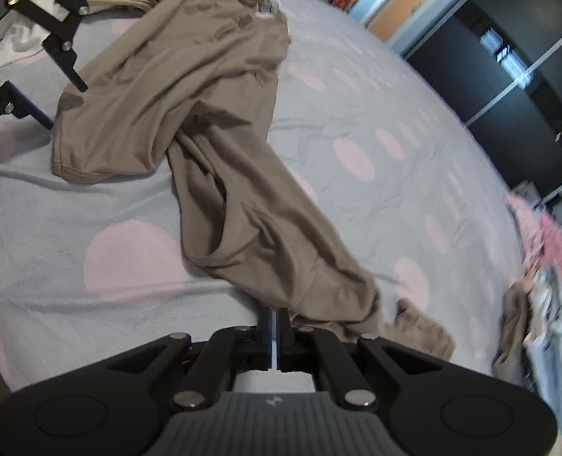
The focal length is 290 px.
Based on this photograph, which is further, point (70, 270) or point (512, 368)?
point (512, 368)

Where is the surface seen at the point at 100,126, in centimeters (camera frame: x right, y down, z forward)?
(-14.2, -8.3, 18.9)

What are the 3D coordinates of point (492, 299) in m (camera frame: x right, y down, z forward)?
(0.417, 0.133, 0.451)

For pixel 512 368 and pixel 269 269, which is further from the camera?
pixel 512 368

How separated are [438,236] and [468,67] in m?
2.243

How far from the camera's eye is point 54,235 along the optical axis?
153 mm

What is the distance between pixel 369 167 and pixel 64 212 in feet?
1.201

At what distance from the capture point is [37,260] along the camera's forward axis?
0.457 feet

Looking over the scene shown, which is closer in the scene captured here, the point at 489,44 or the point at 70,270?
the point at 70,270

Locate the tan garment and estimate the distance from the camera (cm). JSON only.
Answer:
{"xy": [210, 112], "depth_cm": 24.8}

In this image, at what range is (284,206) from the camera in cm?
23.0

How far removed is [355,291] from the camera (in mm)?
227

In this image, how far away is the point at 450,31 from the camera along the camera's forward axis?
65.52 inches

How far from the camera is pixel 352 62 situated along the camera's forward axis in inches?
26.32

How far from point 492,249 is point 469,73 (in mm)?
2024

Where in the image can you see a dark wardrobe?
[514,80]

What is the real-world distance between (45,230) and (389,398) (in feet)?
0.696

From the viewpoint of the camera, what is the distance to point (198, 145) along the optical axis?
23.8 centimetres

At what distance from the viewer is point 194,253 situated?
198 millimetres
